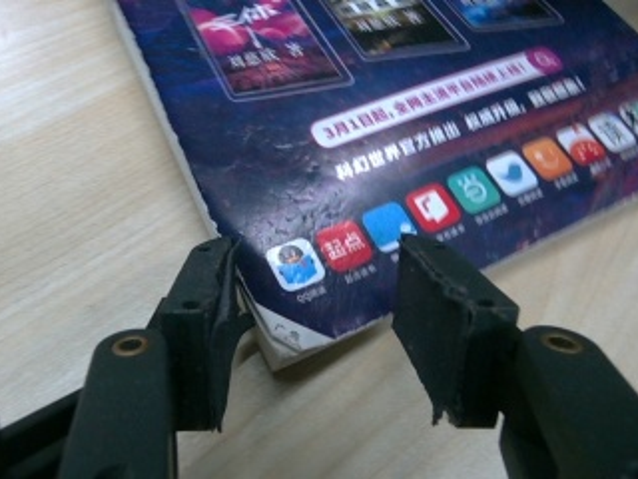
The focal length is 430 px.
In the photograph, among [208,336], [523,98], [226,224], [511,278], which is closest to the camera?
[208,336]

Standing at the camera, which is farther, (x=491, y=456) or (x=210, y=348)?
(x=491, y=456)

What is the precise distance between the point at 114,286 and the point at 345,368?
6.6cm

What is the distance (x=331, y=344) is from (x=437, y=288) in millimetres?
39

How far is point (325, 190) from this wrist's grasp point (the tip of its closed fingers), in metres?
0.021

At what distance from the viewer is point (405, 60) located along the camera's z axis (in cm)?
15.1

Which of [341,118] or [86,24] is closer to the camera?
[341,118]

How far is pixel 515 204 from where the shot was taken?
0.127 meters

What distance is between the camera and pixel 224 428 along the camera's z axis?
104mm

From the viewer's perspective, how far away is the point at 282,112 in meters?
0.127

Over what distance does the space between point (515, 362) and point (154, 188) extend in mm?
105

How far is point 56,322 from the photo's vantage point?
10.7 cm

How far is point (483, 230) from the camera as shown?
0.120 meters

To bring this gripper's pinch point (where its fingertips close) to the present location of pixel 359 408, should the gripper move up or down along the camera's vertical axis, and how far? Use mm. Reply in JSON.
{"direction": "down", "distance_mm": 36}

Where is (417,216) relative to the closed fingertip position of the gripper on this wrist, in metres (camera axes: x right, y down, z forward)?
(0.026, -0.014, 0.003)

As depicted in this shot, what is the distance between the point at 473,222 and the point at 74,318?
0.109 metres

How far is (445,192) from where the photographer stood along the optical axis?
12.4 cm

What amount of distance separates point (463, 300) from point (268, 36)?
0.116m

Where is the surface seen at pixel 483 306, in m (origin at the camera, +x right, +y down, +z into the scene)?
(0.026, 0.011, 0.071)

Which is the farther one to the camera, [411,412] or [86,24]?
[86,24]

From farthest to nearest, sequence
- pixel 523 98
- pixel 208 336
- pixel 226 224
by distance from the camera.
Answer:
1. pixel 523 98
2. pixel 226 224
3. pixel 208 336

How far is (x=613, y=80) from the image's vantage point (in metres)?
0.165

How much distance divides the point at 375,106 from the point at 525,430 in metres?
0.099

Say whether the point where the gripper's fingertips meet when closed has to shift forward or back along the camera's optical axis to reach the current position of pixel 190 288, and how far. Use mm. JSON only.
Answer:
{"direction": "back", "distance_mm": 40}

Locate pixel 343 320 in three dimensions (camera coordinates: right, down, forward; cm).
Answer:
(0.5, 1.8, 9.9)

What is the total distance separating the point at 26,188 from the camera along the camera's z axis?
0.121 metres

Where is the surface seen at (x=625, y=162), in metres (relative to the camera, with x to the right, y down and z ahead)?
(0.097, -0.025, 0.146)
